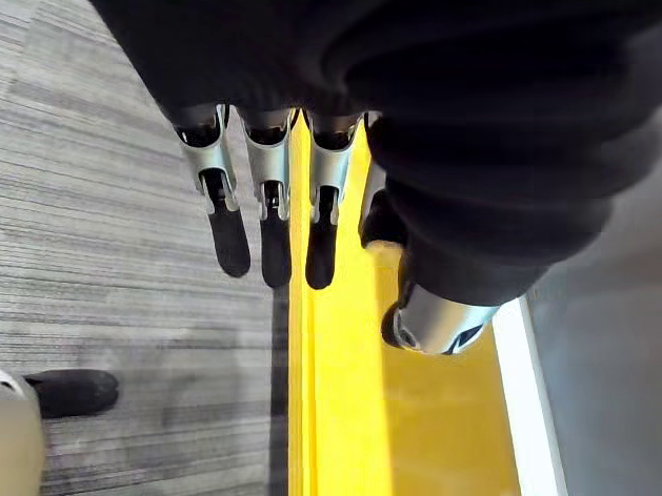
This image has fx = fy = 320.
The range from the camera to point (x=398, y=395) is 18 in.
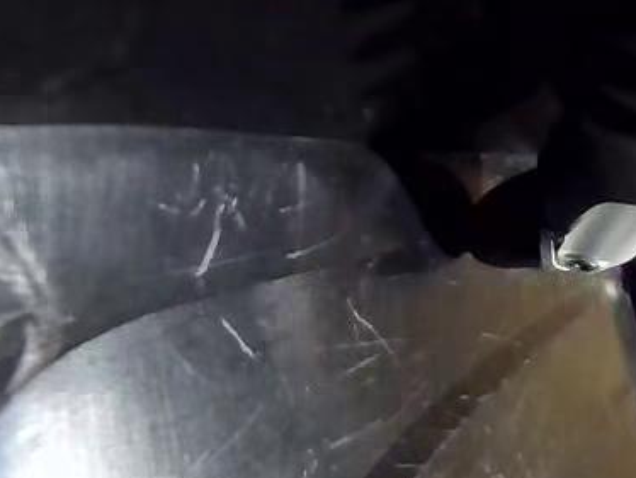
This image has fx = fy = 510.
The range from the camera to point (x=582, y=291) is 5 in.
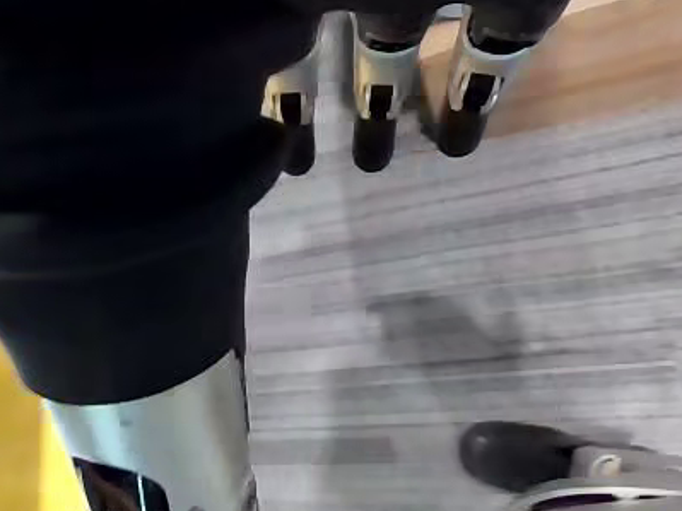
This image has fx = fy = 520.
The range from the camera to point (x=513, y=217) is 24 in.
